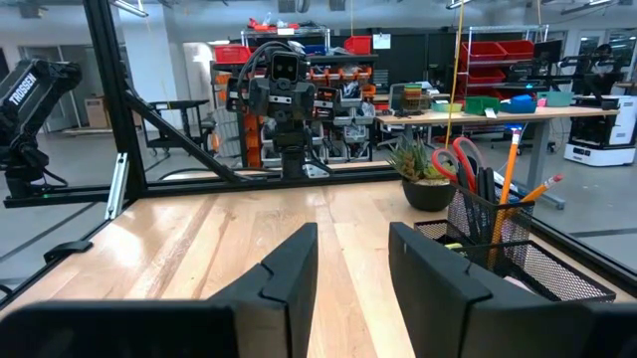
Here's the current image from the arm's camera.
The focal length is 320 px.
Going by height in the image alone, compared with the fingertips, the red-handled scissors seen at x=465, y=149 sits higher.
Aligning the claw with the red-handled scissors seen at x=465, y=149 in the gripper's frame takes 8in to the right and 3in down.
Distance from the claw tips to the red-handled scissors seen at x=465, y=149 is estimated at 17in.
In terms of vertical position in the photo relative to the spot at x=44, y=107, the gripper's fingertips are further down.
